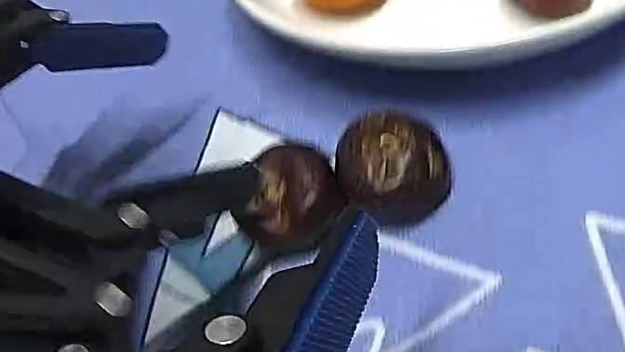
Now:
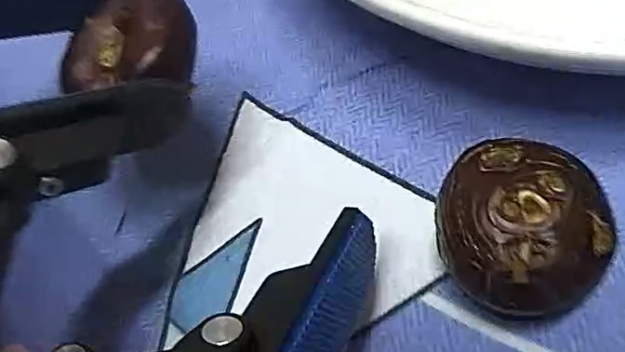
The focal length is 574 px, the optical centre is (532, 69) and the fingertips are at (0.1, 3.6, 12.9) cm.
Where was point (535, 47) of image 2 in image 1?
[402, 54]
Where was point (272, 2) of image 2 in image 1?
[235, 44]
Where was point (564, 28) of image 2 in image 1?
[428, 44]
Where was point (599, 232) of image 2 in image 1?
[432, 165]
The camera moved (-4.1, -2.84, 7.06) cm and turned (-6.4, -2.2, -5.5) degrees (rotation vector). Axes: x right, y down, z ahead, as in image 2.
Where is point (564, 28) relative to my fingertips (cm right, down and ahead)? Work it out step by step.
In image 1: (428, 44)
Lens distortion: small
Without the rotation = (428, 44) rotated by (6.4, 2.2, 5.5) degrees = (455, -29)
Parallax in x = 455 - 564 = -109 px
Pixels from centre = 455 - 532 = -77 px
Depth = (focal length * move right - pixels from centre * move ahead) / parallax = (574 * (-4.1) - (-77) * 7.06) / (-109) = (-2353.4 - (-543.62)) / (-109) = -1809.78 / (-109) = 16.6 cm
Right of the camera = (x - centre x) * depth / focal length = (564 - 532) * 16.6 / 574 = 0.9 cm
Down from the camera = (y - centre y) * depth / focal length = (28 - 69) * 16.6 / 574 = -1.2 cm
Offset = (right, down, depth) - fingertips = (0.9, -1.2, 16.6) - (0.1, 3.6, 12.9) = (0.8, -4.8, 3.7) cm
Between the fingers? no
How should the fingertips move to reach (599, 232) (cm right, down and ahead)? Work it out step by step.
In image 1: (432, 165)
Lens distortion: small
Without the rotation = (432, 165) rotated by (6.4, 2.2, 5.5) degrees = (450, 91)
Parallax in x = 450 - 599 = -149 px
Pixels from centre = 450 - 532 = -82 px
Depth = (focal length * move right - pixels from centre * move ahead) / parallax = (574 * (-4.1) - (-82) * 7.06) / (-149) = (-2353.4 - (-578.92)) / (-149) = -1774.48 / (-149) = 11.9 cm
Right of the camera = (x - centre x) * depth / focal length = (599 - 532) * 11.9 / 574 = 1.4 cm
Down from the camera = (y - centre y) * depth / focal length = (232 - 69) * 11.9 / 574 = 3.4 cm
Offset = (right, down, depth) - fingertips = (1.4, 3.4, 11.9) - (0.1, 3.6, 12.9) = (1.3, -0.2, -1.0) cm
Between the fingers? yes
